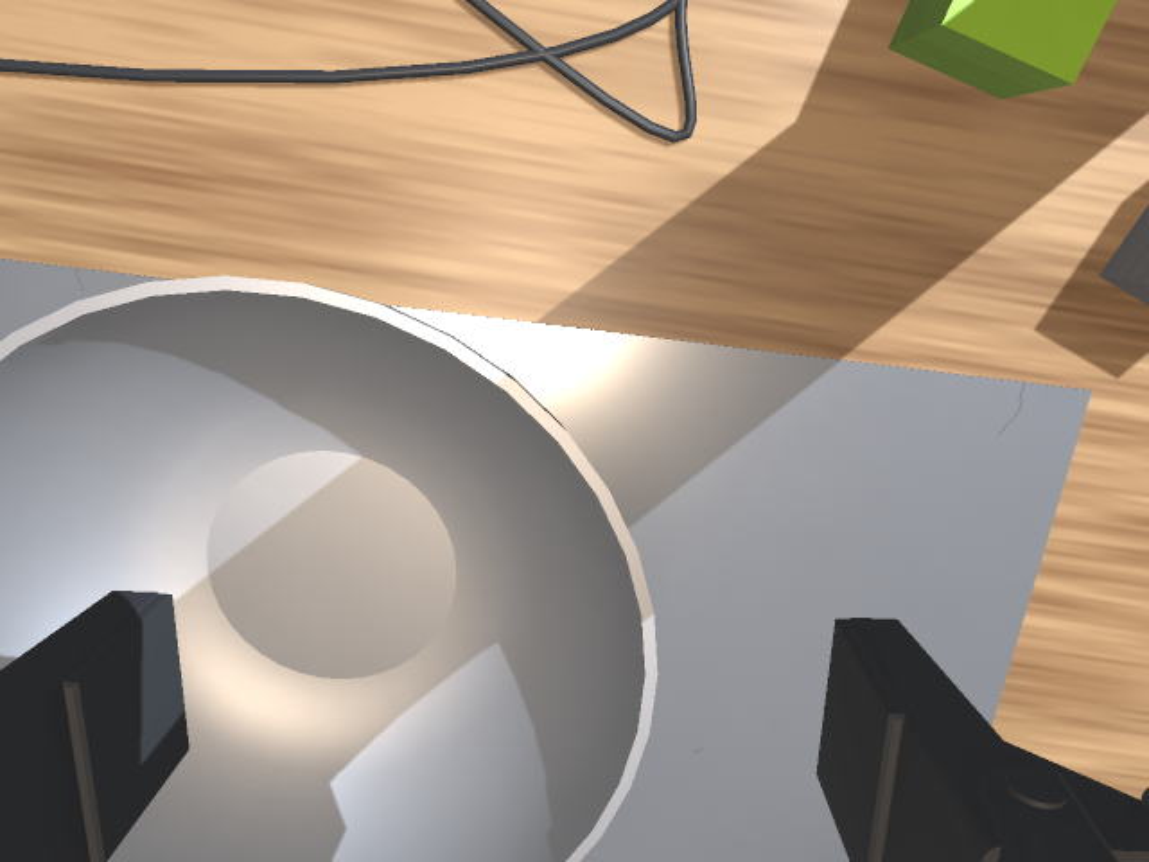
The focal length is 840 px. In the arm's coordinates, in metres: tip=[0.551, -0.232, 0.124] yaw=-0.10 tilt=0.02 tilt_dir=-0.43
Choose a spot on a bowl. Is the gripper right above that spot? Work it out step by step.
Bowl: at (331, 573)
Spot straight below the gripper: (539, 436)
Gap right in the picture ≈ -0.065 m
Gap up in the picture ≈ -0.055 m
Picture right, in the arm's axes = (cos(yaw), sin(yaw)) = (cos(-0.10), sin(-0.10)) = (0.995, -0.100)
Picture up, in the arm's axes = (-sin(yaw), cos(yaw)) = (0.100, 0.995)
Move = gap right × picture right + gap up × picture up = -0.065 × (0.995, -0.100) + (-0.055) × (0.100, 0.995) = (-0.070, -0.048) m
Goal = tip + move = (0.551, -0.232) + (-0.070, -0.048) = (0.481, -0.280) m
Distance to move = √((-0.070)² + (-0.048)²) = 0.085 m
Lined up (within 0.02 m)? 0.085 ≥ 0.02, so no
